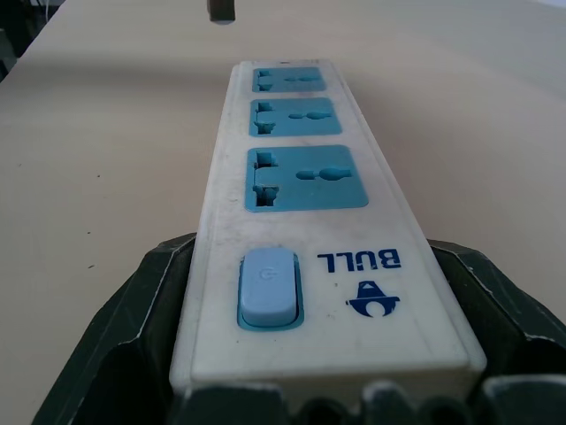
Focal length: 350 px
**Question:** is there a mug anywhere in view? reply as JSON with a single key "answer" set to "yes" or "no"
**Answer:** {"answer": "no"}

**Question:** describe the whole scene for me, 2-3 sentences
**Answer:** A white BULL power strip with blue sockets and a blue switch sits between dark gripper fingers at the bottom of the frame. It's over a plain, pale beige surface, with the strip running away from the camera and its logo upside down. A small dark object pokes in at the top edge, and there's a dark area in the top left corner.

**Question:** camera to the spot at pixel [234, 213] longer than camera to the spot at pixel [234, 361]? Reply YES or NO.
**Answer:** YES

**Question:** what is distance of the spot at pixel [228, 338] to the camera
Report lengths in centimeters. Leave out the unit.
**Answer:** 6.3

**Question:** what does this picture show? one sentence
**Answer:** A wrist-camera view of a white power strip with blue sockets between a gripper's dark fingers, against a pale surface.

